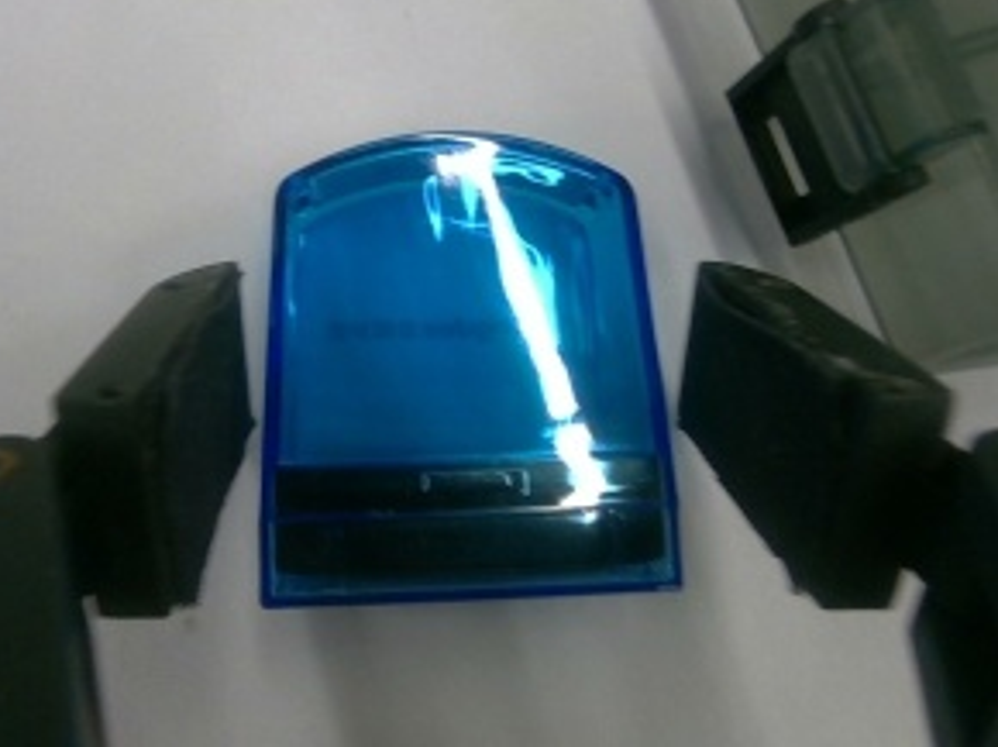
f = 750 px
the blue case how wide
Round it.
Somewhere near 5 centimetres.
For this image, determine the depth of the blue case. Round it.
Close to 9 centimetres.
